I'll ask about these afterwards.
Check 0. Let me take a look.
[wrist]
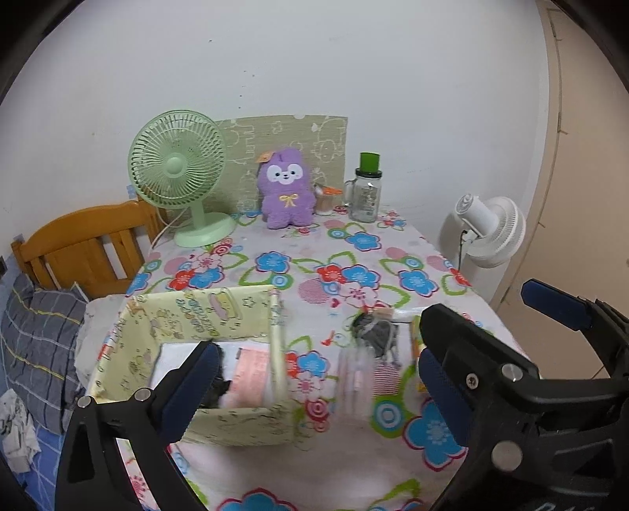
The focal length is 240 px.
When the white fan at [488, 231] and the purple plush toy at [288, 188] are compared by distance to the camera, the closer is the purple plush toy.
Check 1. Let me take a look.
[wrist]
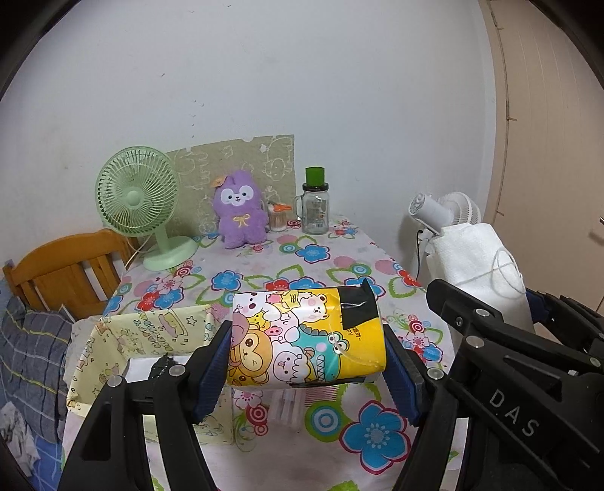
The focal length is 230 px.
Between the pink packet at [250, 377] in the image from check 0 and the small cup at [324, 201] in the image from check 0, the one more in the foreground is the pink packet.
